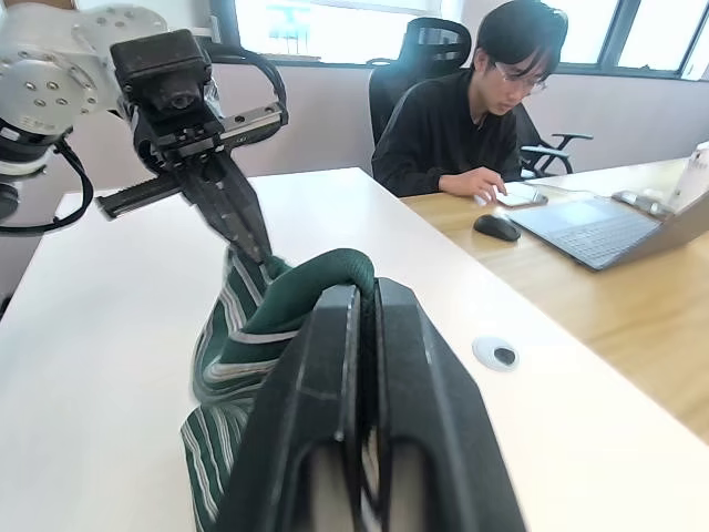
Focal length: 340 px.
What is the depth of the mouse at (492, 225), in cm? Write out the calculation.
Actual span ≈ 9.8 cm
Edge pixels: (476, 220), (520, 235)
Span in pixels = √((520 − 476)² + (235 − 220)²) = 46 px
Depth = focal length × actual span ÷ span in pixels = 340 × 9.8 ÷ 46 = 72.4 cm
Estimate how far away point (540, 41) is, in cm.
82.0
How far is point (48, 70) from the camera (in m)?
0.23
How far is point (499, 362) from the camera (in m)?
0.44
